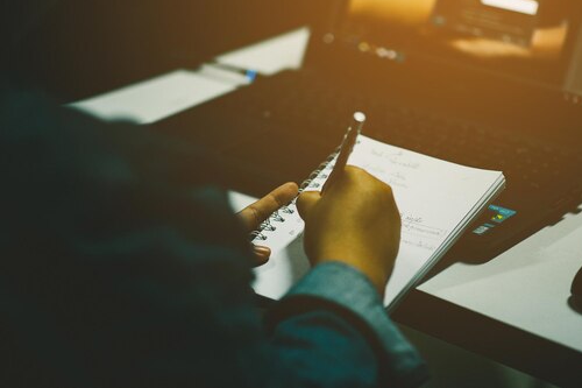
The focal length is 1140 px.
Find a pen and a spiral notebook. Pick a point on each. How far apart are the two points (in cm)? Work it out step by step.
Pen: pixel (346, 148), depth: about 86.0 cm
Spiral notebook: pixel (416, 200), depth: about 91.4 cm
Gap across the image: about 6.9 cm
Depth gap = 91.4 - 86.0 = 5.4 cm
Total distance = sqrt(gap across the image^2 + depth gap^2) = sqrt(6.9^2 + 5.4^2) = 8.8 cm
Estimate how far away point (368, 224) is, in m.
0.83
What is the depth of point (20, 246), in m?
0.61
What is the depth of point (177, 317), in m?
0.63
